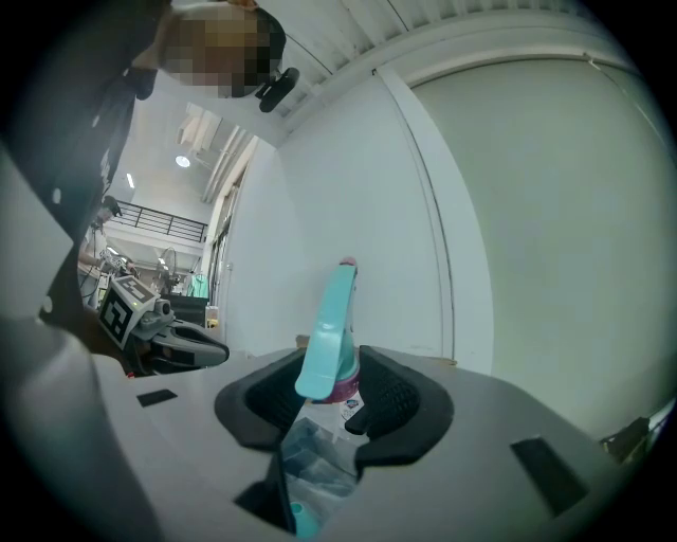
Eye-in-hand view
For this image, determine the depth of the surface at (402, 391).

6.3cm

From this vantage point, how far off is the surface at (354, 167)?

70.4cm

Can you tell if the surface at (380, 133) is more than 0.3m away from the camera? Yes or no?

yes

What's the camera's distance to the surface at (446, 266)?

39.9cm

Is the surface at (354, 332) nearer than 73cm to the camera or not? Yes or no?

yes

